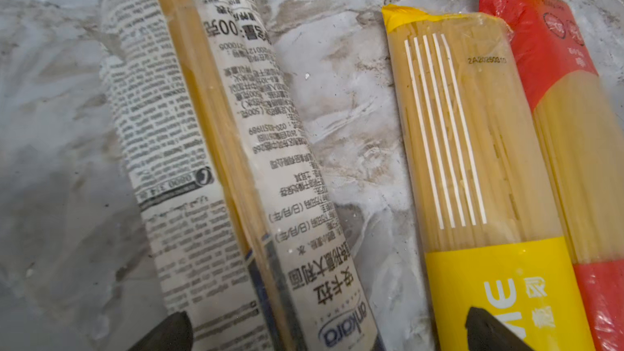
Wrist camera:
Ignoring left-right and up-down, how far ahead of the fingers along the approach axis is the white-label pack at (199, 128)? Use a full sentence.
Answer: Along the gripper's pointing direction, the white-label pack at (199, 128) lies ahead of the fingertips by 0.049 metres.
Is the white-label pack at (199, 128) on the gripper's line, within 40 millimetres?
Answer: nope
